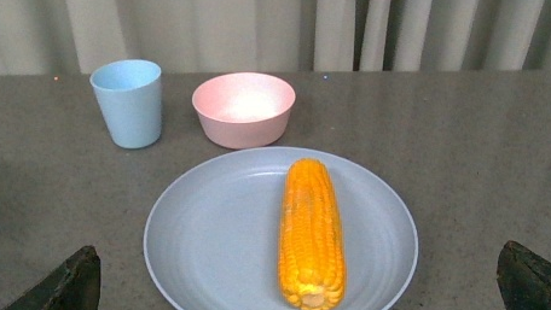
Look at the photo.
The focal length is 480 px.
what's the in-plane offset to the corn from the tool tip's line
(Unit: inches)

1.2 in right / 6.7 in down

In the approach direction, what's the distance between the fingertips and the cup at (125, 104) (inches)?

15.2 in

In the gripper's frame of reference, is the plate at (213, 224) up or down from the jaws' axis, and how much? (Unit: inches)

8.1 in down

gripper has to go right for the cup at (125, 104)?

nope

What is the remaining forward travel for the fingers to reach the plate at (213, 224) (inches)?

10.4 in

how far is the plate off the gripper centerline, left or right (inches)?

1.9 in left

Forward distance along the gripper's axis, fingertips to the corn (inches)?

7.0 in

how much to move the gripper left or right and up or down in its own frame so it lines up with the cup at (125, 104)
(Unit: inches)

5.9 in left / 5.6 in down

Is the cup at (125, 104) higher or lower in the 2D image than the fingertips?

higher

